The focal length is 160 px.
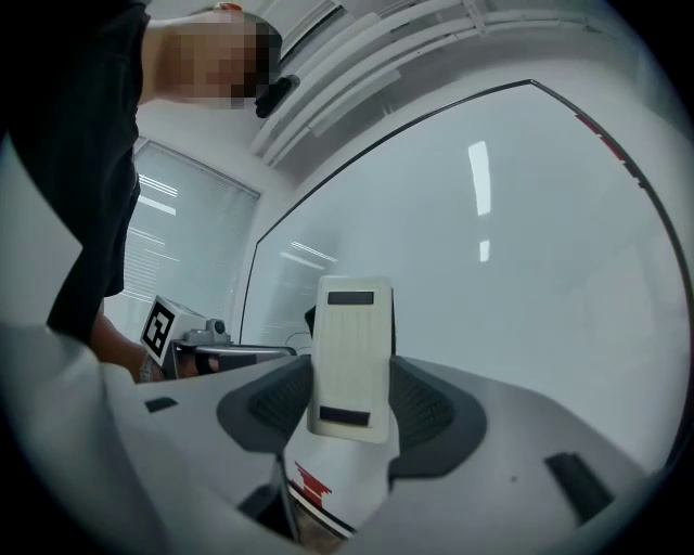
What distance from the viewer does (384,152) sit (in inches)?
13.54

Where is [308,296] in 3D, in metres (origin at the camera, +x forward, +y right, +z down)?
(0.370, -0.092, 0.047)

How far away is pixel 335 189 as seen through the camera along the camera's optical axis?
0.436 metres

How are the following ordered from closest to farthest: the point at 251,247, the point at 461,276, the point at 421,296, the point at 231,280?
the point at 461,276
the point at 421,296
the point at 231,280
the point at 251,247

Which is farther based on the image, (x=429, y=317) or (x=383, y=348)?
(x=429, y=317)

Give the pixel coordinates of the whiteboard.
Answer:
[519,249]

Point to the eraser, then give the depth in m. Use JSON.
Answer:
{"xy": [351, 359], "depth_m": 0.094}

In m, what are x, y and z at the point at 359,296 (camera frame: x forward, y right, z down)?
(0.105, 0.007, 0.013)

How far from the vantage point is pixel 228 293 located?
99.8 cm

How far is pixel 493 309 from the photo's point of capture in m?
0.147

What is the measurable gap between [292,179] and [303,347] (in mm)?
1822

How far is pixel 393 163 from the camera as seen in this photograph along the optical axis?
1.031 feet

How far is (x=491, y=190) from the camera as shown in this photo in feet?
0.564

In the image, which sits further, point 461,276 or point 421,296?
point 421,296

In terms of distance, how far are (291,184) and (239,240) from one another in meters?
0.873

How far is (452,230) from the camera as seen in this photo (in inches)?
7.95

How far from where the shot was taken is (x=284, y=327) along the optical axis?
403 millimetres

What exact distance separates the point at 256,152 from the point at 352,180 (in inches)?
61.95

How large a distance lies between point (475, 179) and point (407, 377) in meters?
0.283
